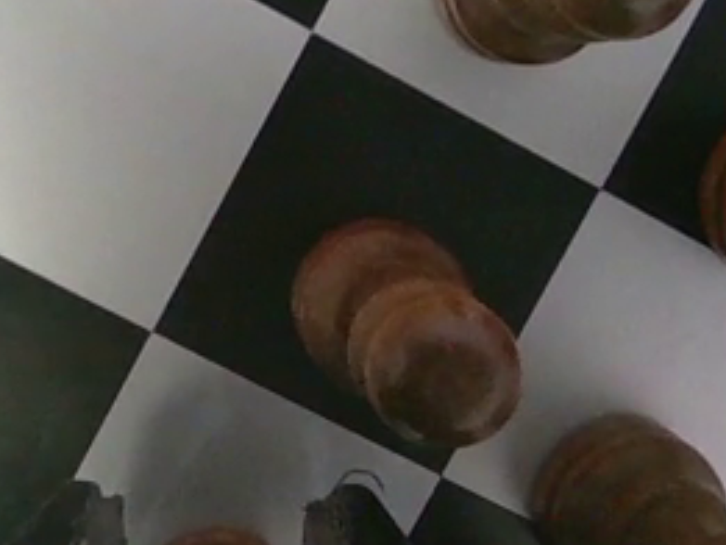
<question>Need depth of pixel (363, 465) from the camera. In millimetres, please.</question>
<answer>108 mm</answer>
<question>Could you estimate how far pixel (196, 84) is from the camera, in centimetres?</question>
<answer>9.8 cm</answer>
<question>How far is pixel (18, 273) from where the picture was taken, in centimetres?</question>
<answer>9.8 cm</answer>
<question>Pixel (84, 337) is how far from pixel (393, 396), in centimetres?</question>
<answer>3.4 cm</answer>
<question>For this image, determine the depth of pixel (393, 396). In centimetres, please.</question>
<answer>8.1 cm</answer>
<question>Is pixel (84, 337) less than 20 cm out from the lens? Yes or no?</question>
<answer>yes</answer>
